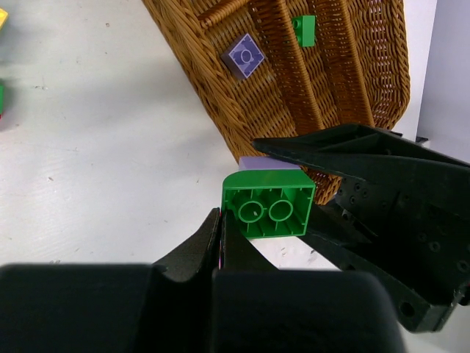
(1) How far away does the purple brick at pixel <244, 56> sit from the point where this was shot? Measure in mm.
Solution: About 297 millimetres
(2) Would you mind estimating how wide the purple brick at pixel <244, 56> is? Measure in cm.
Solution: About 3.7 centimetres
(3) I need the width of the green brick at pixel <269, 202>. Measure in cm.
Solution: About 4.6 centimetres
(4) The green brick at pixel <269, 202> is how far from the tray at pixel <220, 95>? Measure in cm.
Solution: About 14.2 centimetres
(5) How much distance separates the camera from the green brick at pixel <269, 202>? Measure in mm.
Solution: About 147 millimetres
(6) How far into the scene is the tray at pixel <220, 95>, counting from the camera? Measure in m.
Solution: About 0.257 metres
